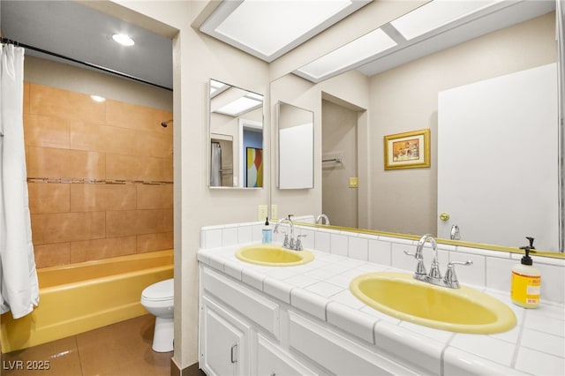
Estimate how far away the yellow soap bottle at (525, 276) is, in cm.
78.9
